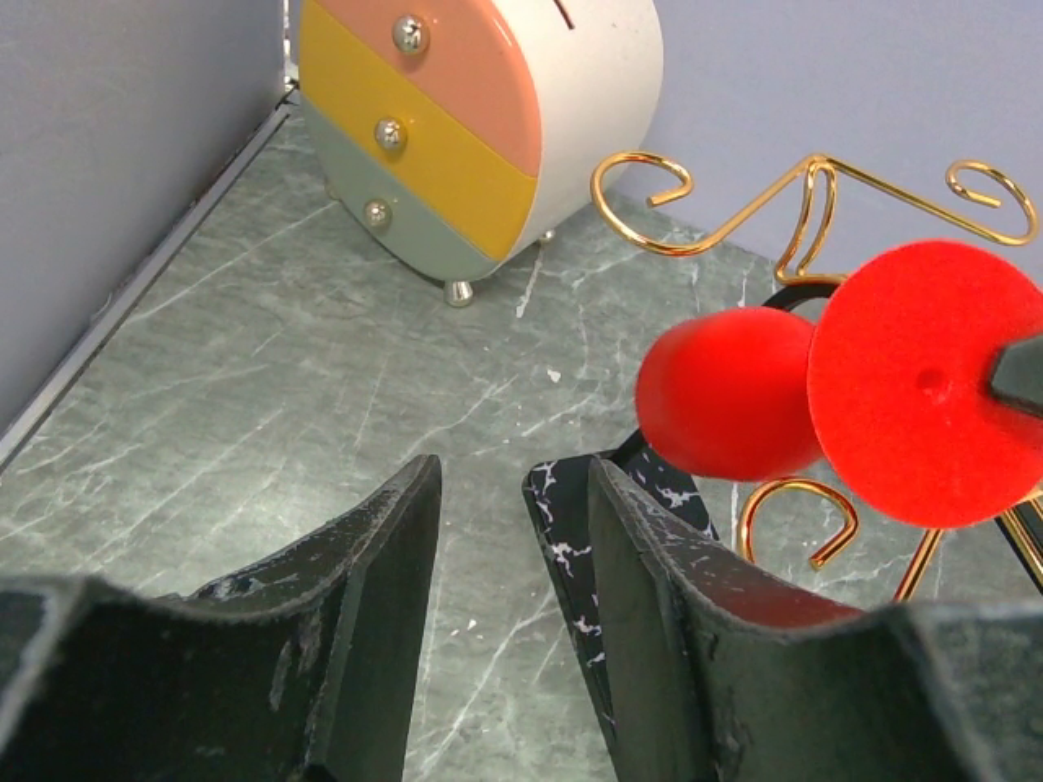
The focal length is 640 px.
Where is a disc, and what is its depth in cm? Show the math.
Position in the image: (910, 334)
Edge pixels: (925, 241), (925, 527)
Apparent size = 527 − 241 = 286 px
Real size ≈ 7.2 cm
Distance from the camera = focal length × real size ÷ apparent size = 640 × 7.2 ÷ 286 = 16.1 cm
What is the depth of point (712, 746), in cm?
6.6
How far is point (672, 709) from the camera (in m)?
0.08
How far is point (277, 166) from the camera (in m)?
0.58
